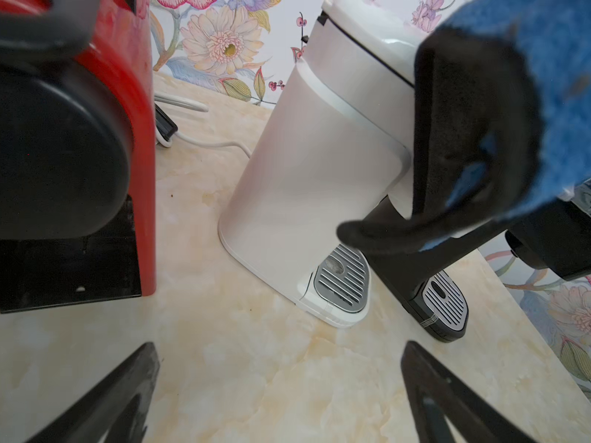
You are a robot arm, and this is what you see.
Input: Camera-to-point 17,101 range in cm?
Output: Close to 6.1 cm.
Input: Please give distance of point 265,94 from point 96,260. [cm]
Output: Straight line: 44.2 cm.
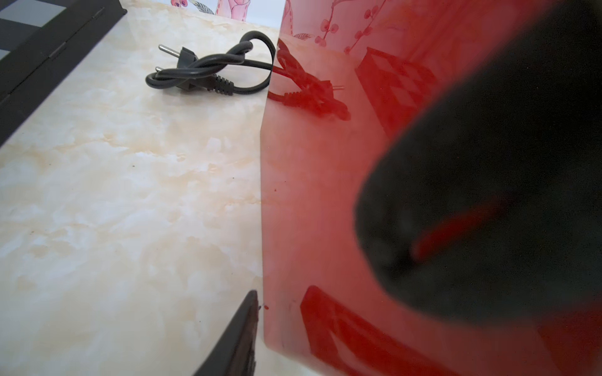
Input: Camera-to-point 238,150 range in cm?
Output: Close to 20.6 cm.
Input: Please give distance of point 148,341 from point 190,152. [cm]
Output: Straight line: 13.3 cm.
